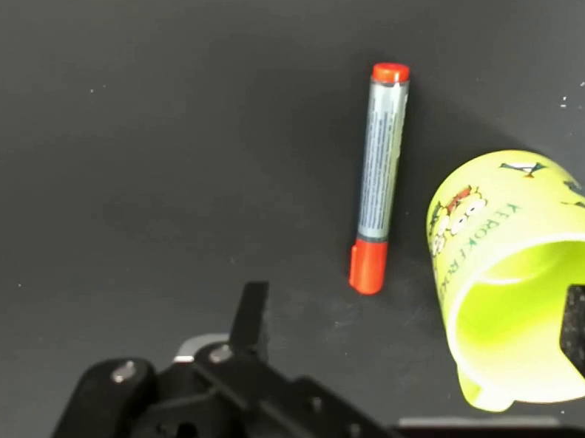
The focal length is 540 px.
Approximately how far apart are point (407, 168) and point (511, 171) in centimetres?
5.6

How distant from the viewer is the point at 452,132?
282 mm

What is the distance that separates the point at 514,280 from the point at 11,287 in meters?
0.316

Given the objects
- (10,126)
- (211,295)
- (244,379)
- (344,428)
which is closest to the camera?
(344,428)

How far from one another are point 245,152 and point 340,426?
23.0cm

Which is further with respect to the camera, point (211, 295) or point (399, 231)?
point (211, 295)

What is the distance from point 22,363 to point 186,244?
0.549ft

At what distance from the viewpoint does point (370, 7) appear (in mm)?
261

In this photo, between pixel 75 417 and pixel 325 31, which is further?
pixel 325 31

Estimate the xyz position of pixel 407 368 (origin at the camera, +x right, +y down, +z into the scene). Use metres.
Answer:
(0.077, 0.101, 0.357)

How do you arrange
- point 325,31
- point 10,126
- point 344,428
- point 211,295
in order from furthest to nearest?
1. point 211,295
2. point 10,126
3. point 325,31
4. point 344,428

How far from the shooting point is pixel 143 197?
321mm

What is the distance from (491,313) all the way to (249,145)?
0.159 metres

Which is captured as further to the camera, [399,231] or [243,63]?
[399,231]

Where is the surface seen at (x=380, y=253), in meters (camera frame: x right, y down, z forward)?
(0.049, 0.020, 0.301)

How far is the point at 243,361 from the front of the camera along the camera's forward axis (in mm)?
112

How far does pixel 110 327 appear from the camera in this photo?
14.51 inches

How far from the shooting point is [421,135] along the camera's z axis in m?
0.285

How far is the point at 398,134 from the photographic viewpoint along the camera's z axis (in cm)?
27.1

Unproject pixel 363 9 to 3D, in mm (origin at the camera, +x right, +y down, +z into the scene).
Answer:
(34, -100, 261)

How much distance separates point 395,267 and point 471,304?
2.09 inches

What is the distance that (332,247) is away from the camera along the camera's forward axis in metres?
0.321

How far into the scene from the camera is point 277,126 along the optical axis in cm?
29.2
